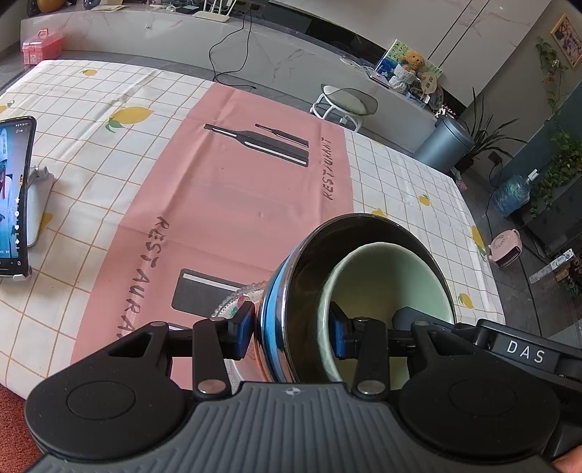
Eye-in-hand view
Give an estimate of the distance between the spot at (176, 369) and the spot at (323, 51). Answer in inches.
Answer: The distance is about 61.9 in.
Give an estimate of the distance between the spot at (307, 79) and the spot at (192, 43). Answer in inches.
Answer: The distance is about 25.7 in.
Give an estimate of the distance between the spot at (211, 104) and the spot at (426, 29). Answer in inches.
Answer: The distance is about 59.6 in.
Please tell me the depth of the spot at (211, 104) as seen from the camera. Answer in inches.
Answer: Looks like 15.8 in.
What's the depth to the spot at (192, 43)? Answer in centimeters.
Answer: Close to 107.2 cm.
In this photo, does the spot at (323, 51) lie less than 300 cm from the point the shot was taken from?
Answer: yep
